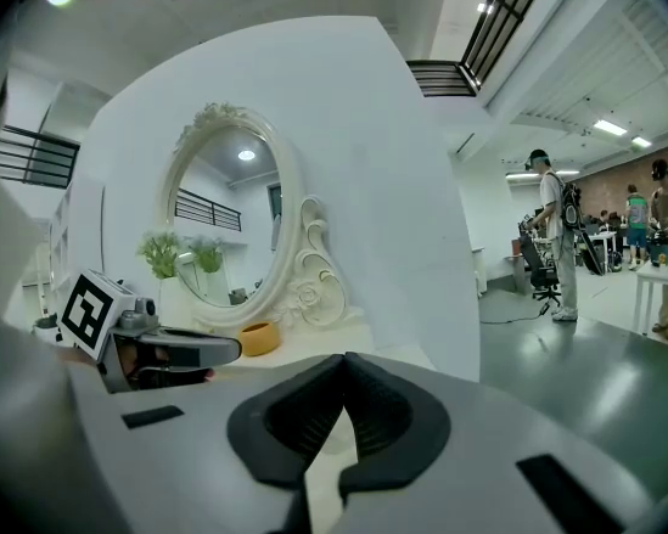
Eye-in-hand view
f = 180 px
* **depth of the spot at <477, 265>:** 97 inches
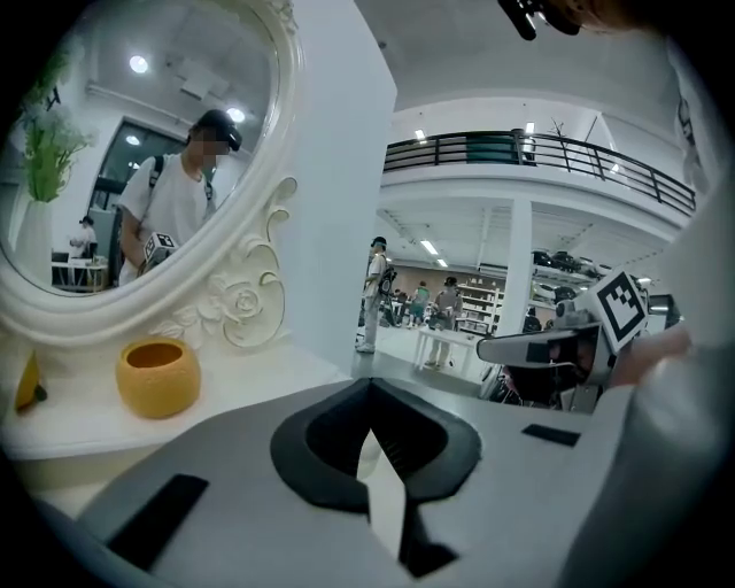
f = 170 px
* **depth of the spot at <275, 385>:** 8 inches
